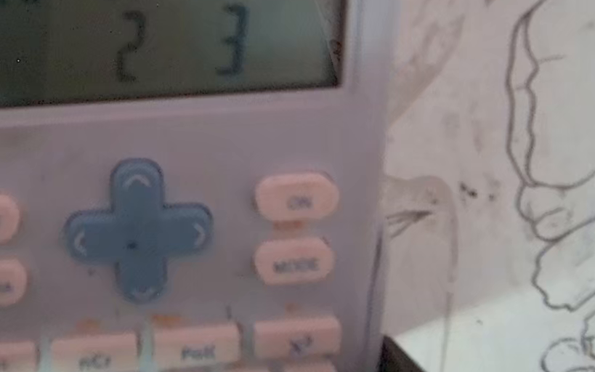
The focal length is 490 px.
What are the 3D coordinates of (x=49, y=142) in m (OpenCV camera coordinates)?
(-0.032, -0.005, 0.058)

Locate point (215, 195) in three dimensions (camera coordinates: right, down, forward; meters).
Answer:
(-0.011, 0.001, 0.069)

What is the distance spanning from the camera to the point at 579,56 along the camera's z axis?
104 mm

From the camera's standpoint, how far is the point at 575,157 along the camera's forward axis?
0.370ft

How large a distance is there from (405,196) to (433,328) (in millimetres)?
30

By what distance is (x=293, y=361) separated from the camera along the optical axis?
3.41 inches

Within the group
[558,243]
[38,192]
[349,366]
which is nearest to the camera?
[38,192]

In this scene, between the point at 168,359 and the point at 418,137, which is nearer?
the point at 168,359

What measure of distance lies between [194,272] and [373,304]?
0.097 ft

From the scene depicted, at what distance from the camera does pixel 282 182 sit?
0.233 ft

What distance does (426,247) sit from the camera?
4.39 inches

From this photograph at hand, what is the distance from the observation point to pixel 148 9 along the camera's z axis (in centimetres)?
5.6

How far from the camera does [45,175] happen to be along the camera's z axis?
0.060 metres

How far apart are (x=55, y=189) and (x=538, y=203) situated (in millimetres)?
93

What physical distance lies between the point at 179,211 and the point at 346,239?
25 mm

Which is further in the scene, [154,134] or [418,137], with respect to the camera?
[418,137]

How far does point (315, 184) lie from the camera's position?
0.073 m

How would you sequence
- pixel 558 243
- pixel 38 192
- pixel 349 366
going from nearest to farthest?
pixel 38 192 → pixel 349 366 → pixel 558 243

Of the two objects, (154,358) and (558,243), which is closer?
(154,358)

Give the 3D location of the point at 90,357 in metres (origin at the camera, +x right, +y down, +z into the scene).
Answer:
(-0.031, 0.024, 0.073)

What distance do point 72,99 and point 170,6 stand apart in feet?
0.055

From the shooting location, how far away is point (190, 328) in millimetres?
77

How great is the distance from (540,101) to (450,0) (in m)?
0.026
